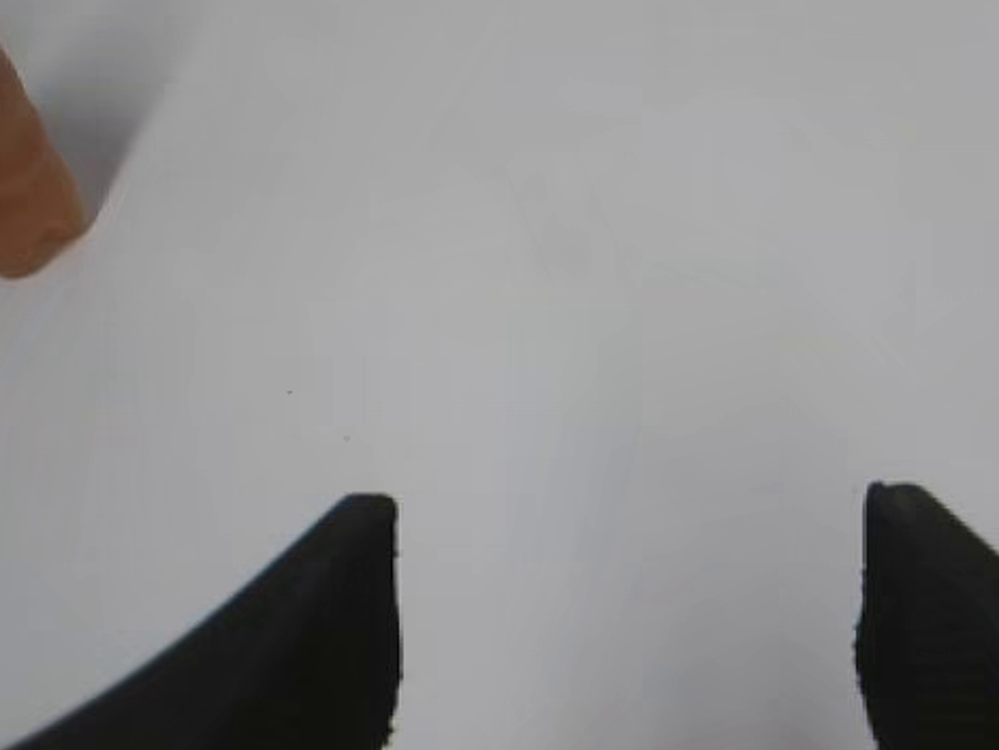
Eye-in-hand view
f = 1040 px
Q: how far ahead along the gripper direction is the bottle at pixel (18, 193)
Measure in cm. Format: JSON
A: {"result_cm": 30.6}
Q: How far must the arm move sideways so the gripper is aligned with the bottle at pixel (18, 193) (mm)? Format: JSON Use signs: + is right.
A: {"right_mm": -235}
